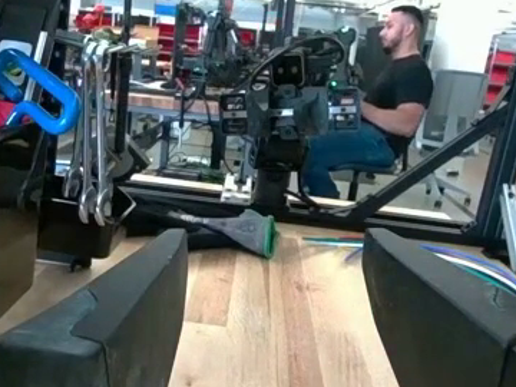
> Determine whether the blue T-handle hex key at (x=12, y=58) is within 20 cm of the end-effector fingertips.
No
